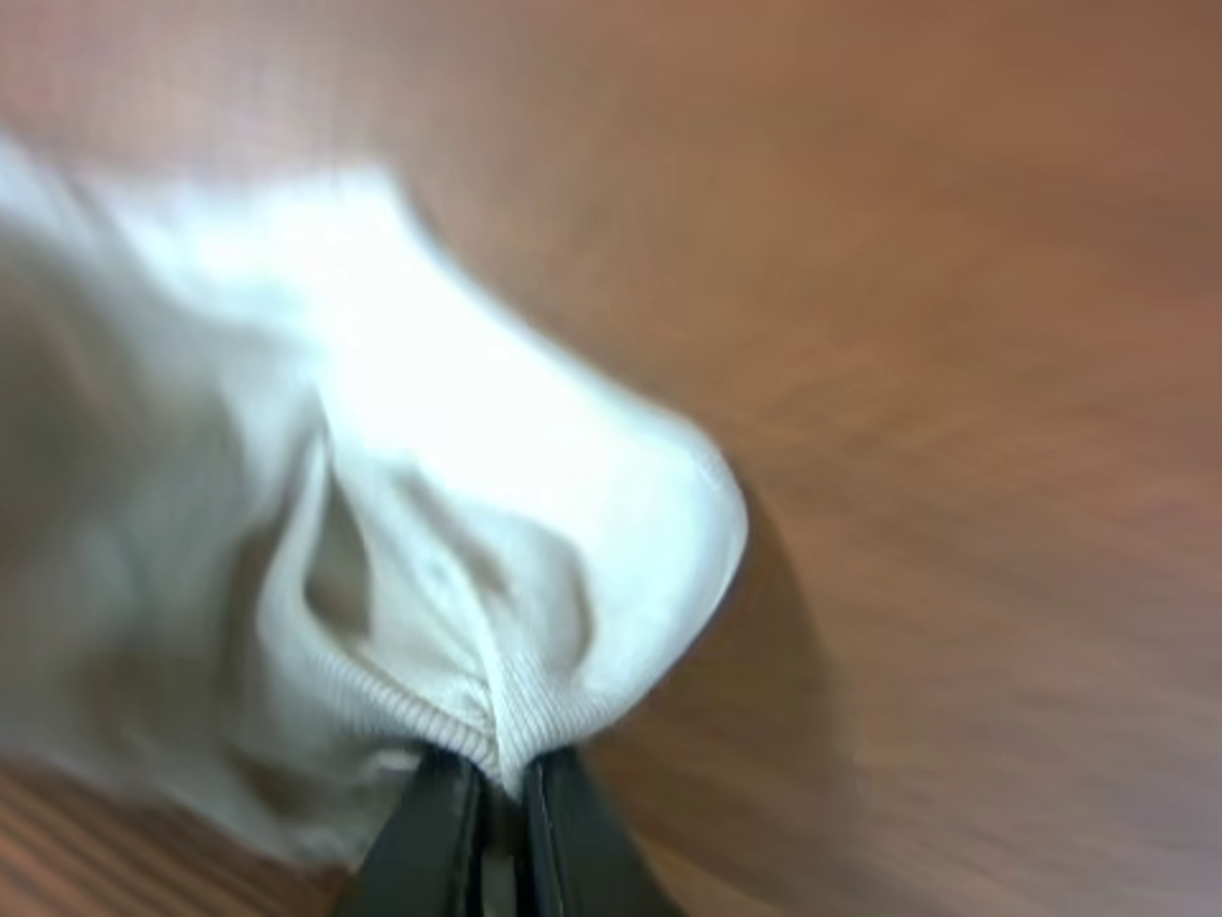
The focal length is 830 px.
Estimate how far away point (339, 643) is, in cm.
15.3
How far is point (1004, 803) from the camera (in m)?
0.141
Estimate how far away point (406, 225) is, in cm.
17.8
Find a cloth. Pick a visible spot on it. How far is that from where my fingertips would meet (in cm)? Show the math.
Where the fingertips would meet: at (516, 759), depth ≈ 9.5 cm
Cloth: at (370, 538), depth ≈ 15.9 cm
Ahead = object depth - fingertip depth = 15.9 - 9.5 = 6.4 cm
Right of the fingertips ≈ -2.8 cm
Down from the fingertips ≈ -1.9 cm
Distance = √(ahead² + right² + down²) = √(6.4² + (-2.8)² + (-1.9)²) = 7.2 cm
